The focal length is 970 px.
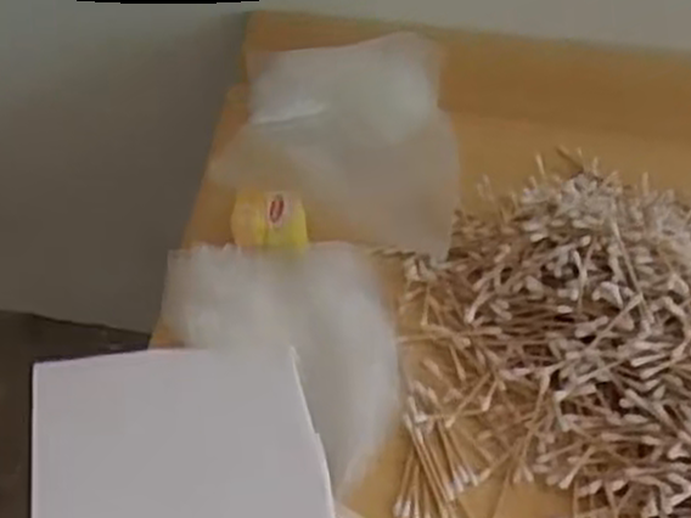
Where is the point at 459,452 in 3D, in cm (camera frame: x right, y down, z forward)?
(6.8, 11.6, 58.2)

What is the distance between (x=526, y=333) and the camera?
25.15 inches

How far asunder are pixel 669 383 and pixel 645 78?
0.418 metres

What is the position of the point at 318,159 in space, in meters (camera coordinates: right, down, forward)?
(-0.020, -0.073, 0.715)

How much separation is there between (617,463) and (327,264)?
222 mm

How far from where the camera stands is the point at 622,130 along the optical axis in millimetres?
931

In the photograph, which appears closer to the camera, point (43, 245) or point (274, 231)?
point (274, 231)

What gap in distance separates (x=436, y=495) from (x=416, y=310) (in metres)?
0.134

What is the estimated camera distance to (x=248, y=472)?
204mm

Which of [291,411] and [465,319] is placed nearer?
[291,411]

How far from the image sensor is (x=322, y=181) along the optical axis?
2.332 ft

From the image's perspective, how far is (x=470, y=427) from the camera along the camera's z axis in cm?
59.4

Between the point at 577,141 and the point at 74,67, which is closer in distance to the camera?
the point at 577,141

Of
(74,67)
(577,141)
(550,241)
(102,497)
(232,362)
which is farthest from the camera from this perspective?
(74,67)

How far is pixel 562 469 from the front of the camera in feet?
1.867

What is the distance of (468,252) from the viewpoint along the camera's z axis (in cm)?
68.3

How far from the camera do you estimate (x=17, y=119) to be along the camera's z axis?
46.20 inches

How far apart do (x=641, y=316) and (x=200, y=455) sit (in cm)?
44.8

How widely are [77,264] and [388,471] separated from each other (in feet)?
2.543

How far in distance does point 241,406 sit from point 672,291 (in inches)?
17.87

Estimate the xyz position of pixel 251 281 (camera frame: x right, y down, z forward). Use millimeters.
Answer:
(-61, 15, 633)

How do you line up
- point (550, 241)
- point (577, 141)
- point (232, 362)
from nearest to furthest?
point (232, 362), point (550, 241), point (577, 141)

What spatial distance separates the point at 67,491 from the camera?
19.4 cm
